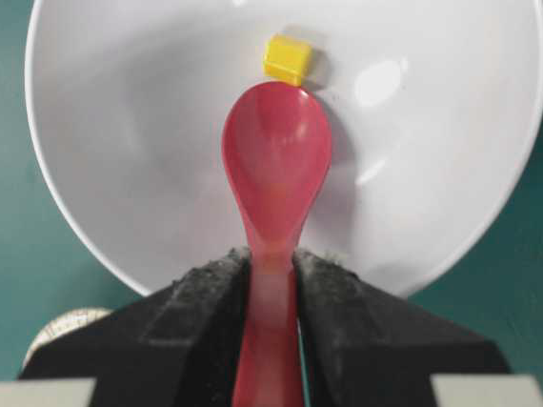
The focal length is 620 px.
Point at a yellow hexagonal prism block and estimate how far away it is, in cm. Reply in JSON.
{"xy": [288, 58], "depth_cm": 22.0}
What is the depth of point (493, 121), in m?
0.184
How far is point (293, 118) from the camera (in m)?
0.202
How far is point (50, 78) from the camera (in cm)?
19.1
